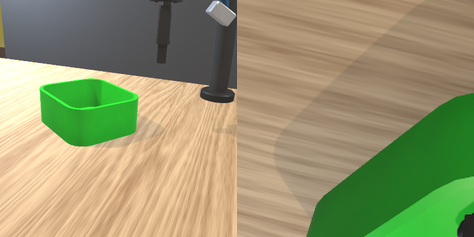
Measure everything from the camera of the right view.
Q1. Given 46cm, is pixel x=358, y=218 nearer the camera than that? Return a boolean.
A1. true

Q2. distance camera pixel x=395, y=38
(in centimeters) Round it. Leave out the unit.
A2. 23

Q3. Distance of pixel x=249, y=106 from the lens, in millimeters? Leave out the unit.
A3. 275

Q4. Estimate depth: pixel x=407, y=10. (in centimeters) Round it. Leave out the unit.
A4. 22

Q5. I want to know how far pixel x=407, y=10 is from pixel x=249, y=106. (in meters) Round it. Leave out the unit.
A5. 0.11

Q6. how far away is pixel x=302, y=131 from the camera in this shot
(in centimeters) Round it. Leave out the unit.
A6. 28

